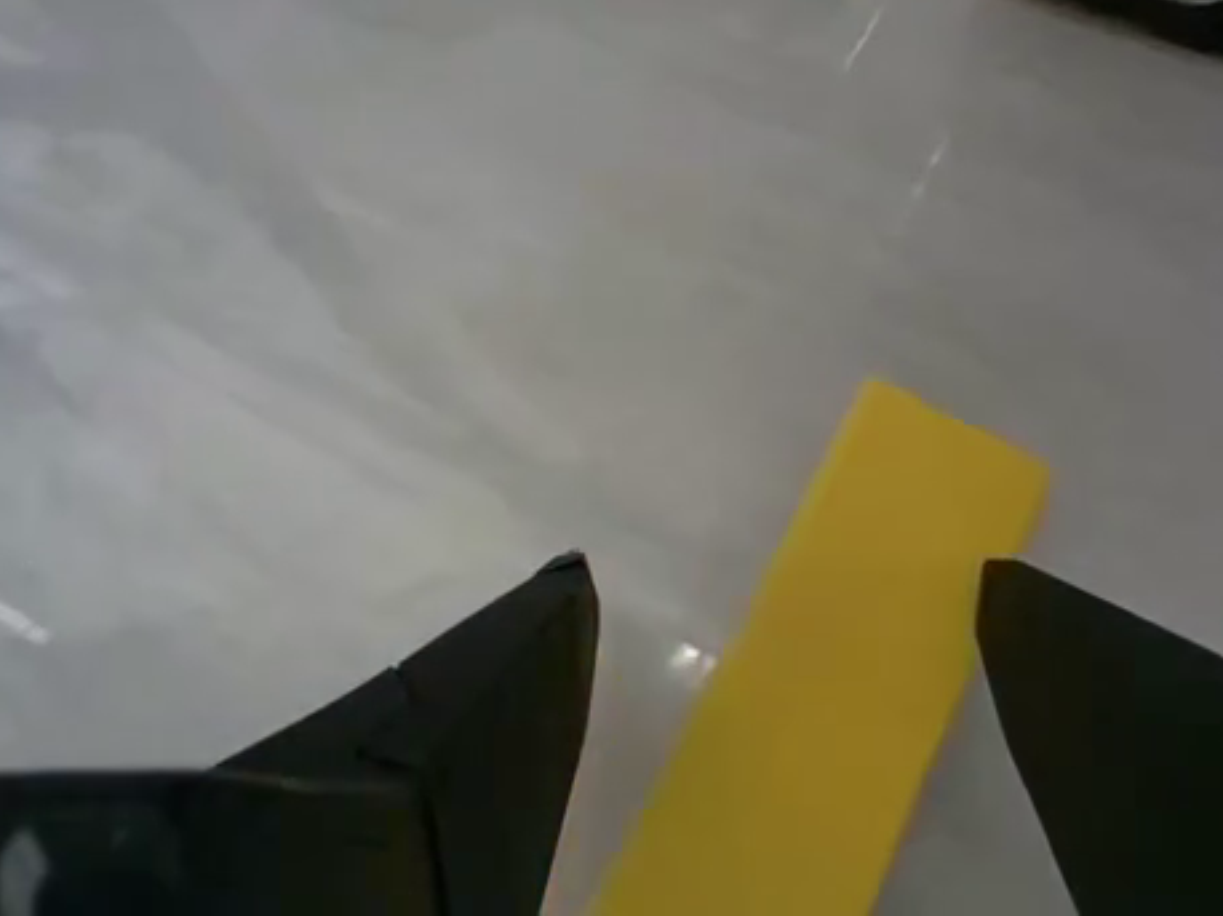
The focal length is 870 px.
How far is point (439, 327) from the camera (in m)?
0.164
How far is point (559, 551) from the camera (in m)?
0.149
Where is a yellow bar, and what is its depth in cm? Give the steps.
Location: (770, 826)
Edges: (733, 645), (936, 746)
Size in pixels = sqrt((936 - 733)^2 + (746 - 645)^2) = 227 px
True size ≈ 3.2 cm
Distance from the camera = focal length * true size / size in pixels = 870 * 3.2 / 227 = 12.3 cm
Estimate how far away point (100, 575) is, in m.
0.145
